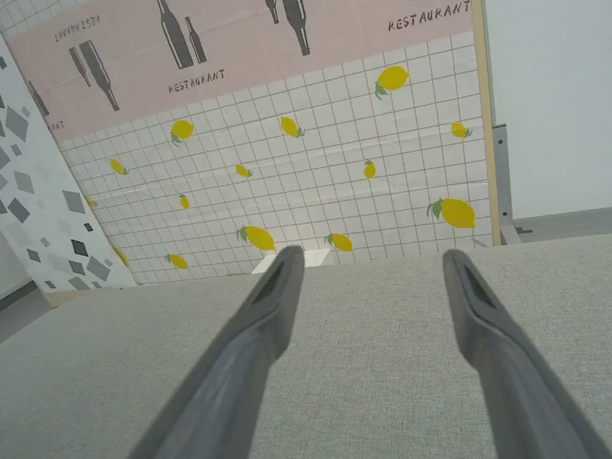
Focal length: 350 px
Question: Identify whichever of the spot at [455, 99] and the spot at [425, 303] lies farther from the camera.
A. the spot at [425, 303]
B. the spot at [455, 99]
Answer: B

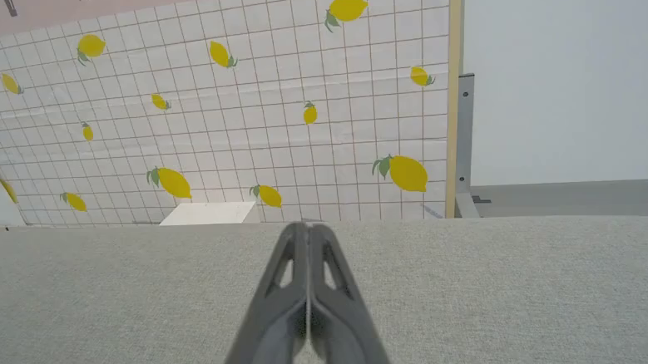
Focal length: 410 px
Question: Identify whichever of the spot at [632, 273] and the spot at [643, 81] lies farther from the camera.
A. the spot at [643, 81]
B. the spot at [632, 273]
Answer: A

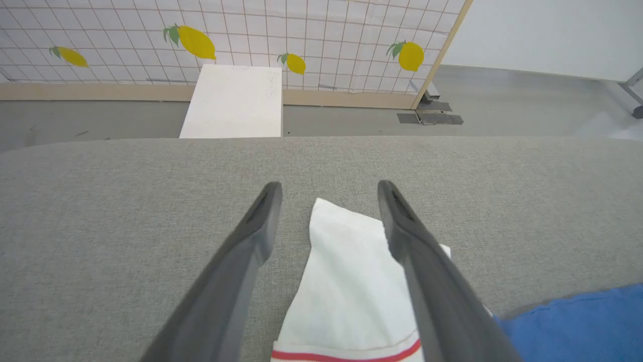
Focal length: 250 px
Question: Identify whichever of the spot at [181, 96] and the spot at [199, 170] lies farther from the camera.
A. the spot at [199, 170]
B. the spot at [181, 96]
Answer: B

